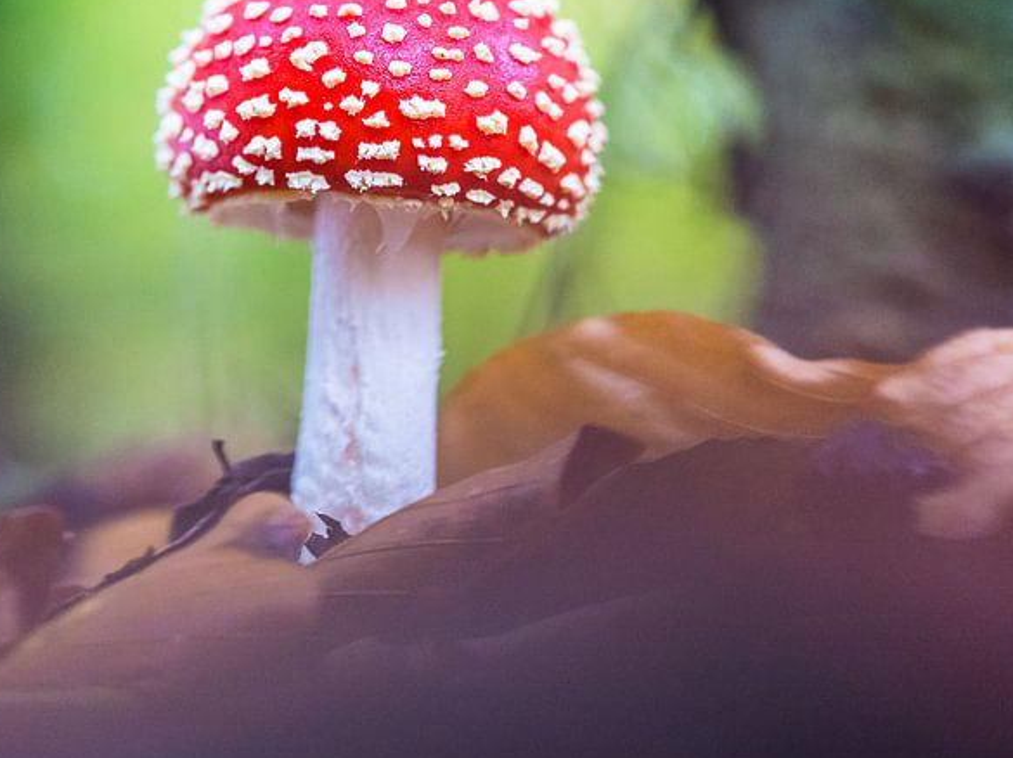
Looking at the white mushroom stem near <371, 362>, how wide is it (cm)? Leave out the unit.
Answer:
2.5
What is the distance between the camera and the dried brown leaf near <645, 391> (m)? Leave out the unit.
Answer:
0.235
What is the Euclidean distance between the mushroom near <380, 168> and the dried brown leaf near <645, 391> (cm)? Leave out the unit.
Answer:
6.0
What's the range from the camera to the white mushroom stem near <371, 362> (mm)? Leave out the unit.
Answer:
262
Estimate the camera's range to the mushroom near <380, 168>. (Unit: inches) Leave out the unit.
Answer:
9.0
